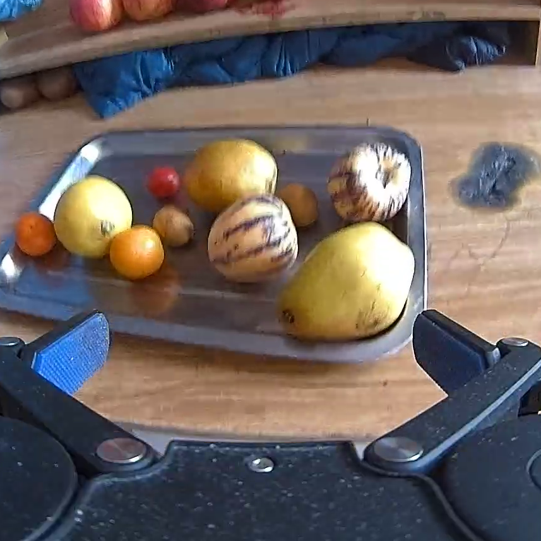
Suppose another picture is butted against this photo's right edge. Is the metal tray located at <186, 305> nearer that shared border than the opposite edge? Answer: no
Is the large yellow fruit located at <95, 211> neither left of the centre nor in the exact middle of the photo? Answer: no
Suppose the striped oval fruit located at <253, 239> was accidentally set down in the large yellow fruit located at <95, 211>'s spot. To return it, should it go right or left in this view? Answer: right
